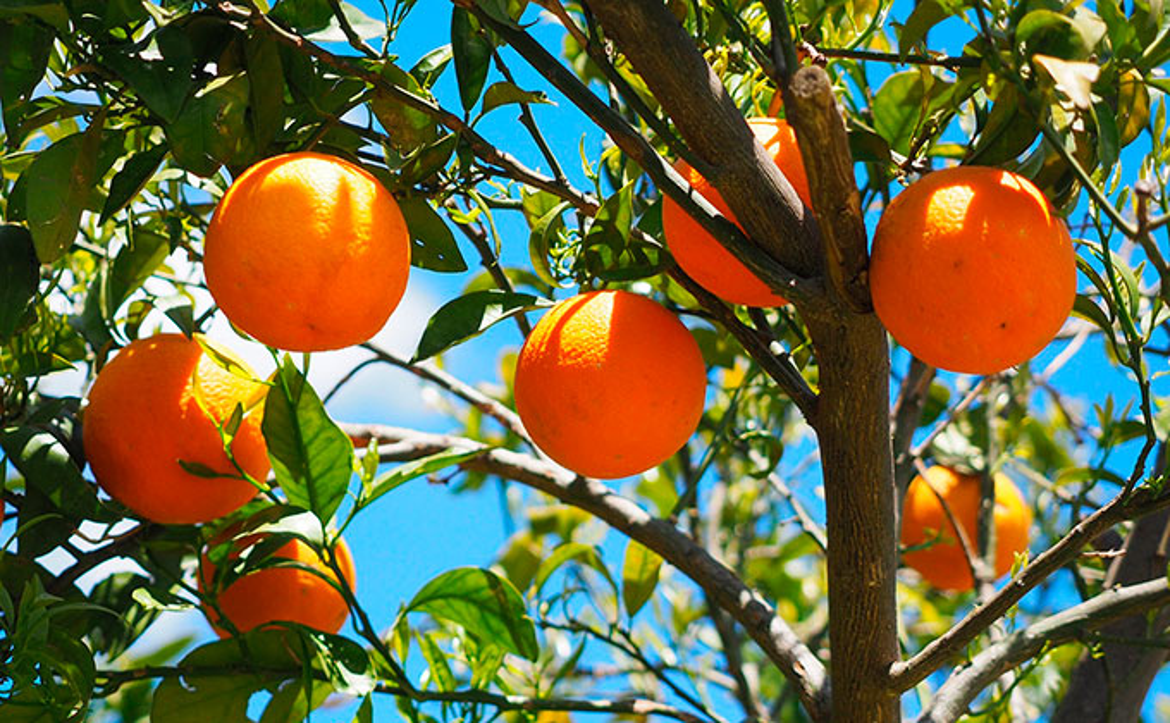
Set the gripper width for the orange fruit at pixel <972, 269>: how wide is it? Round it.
3 inches
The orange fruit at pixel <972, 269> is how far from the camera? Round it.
27 inches
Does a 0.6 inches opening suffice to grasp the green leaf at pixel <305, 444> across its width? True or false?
False
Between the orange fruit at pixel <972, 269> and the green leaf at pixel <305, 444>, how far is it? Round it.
12 inches
